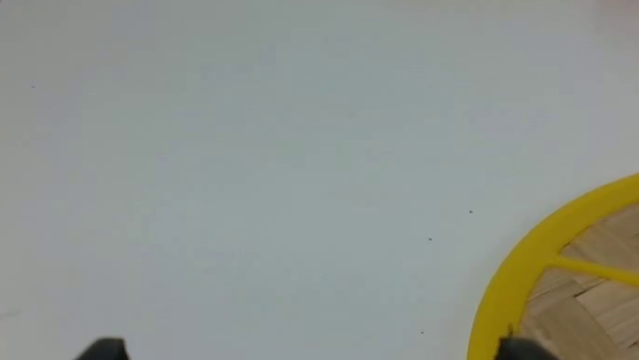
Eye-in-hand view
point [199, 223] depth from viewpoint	33.8cm.
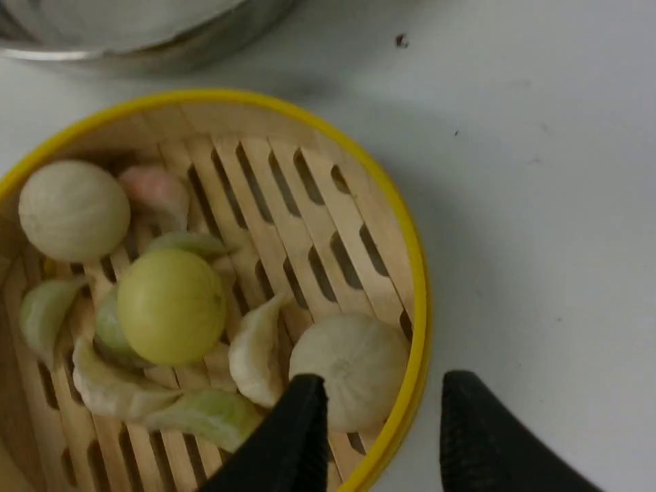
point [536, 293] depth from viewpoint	31.6cm.
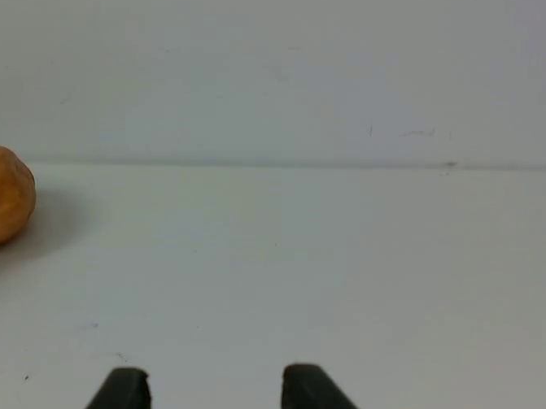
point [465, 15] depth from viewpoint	52.9cm.
